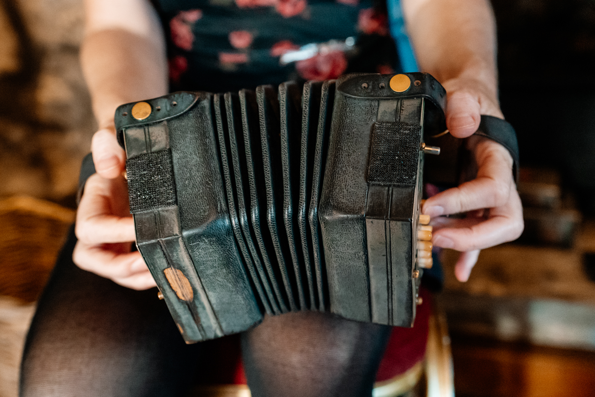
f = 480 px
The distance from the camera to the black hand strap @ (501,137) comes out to 36.3 centimeters.
